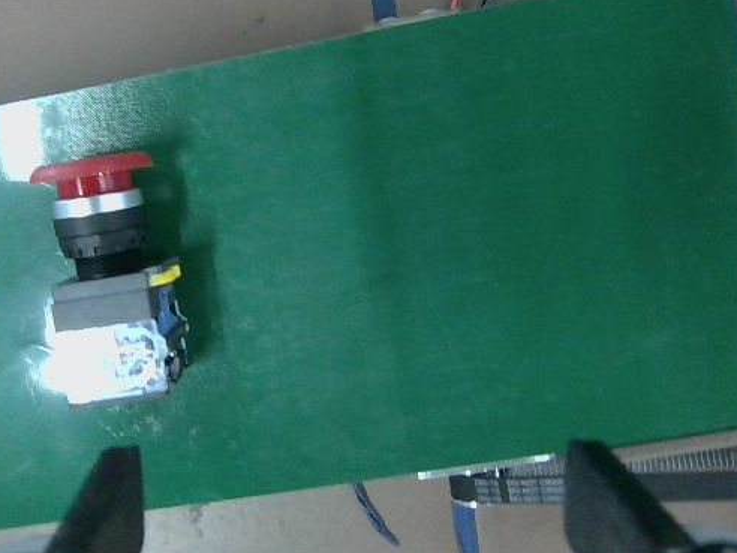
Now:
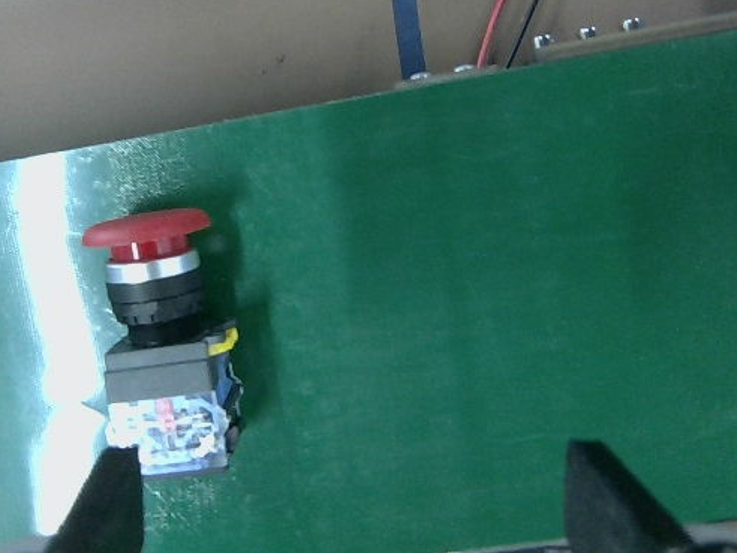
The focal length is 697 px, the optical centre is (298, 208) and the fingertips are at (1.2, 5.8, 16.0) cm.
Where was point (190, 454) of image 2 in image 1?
[133, 381]
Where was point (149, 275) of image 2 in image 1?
[91, 209]
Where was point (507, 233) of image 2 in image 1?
[433, 172]
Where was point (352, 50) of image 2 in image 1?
[328, 10]
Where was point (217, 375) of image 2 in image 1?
[159, 306]
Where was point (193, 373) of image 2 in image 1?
[134, 303]
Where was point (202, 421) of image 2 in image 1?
[144, 349]
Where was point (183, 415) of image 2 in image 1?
[126, 343]
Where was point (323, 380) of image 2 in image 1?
[263, 317]
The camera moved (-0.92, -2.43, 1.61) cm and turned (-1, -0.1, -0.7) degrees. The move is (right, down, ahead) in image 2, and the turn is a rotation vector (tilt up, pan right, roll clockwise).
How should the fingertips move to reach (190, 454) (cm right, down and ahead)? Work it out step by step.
Match in image 1: (133, 381)
Lens distortion: small
Corrected for the turn = (133, 381) rotated by (1, 0.1, 0.7) degrees = (133, 366)
Parallax in y = 366 - 454 = -88 px
Pixels from centre = 366 - 208 = 158 px
Depth = (focal length * move down - pixels from centre * move ahead) / parallax = (697 * (-2.43) - 158 * 1.61) / (-88) = (-1693.71 - 254.38) / (-88) = -1948.09 / (-88) = 22.1 cm
Right of the camera = (x - centre x) * depth / focal length = (190 - 298) * 22.1 / 697 = -3.4 cm
Down from the camera = (y - centre y) * depth / focal length = (454 - 208) * 22.1 / 697 = 7.8 cm
From the fingertips = (right, down, depth) - fingertips = (-3.4, 7.8, 22.1) - (1.2, 5.8, 16.0) = (-4.6, 2.0, 6.1) cm
Would the fingertips close on that exact spot? no
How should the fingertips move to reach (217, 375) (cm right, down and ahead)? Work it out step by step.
Match in image 1: (159, 306)
Lens distortion: small
Corrected for the turn = (159, 306) rotated by (1, 0.1, 0.7) degrees = (159, 292)
Parallax in y = 292 - 375 = -83 px
Pixels from centre = 292 - 208 = 84 px
Depth = (focal length * move down - pixels from centre * move ahead) / parallax = (697 * (-2.43) - 84 * 1.61) / (-83) = (-1693.71 - 135.24) / (-83) = -1828.95 / (-83) = 22.0 cm
Right of the camera = (x - centre x) * depth / focal length = (217 - 298) * 22.0 / 697 = -2.6 cm
Down from the camera = (y - centre y) * depth / focal length = (375 - 208) * 22.0 / 697 = 5.3 cm
From the fingertips = (right, down, depth) - fingertips = (-2.6, 5.3, 22.0) - (1.2, 5.8, 16.0) = (-3.8, -0.5, 6.0) cm
Would the fingertips close on that exact spot? no
